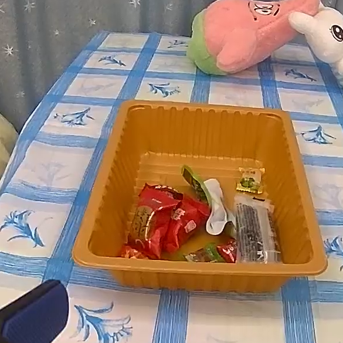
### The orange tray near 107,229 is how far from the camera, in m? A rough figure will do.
0.41 metres

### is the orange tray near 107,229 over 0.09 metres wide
Yes

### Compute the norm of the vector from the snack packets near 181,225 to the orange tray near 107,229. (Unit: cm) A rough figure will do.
8 centimetres

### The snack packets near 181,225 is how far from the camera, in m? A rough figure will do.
0.44 metres

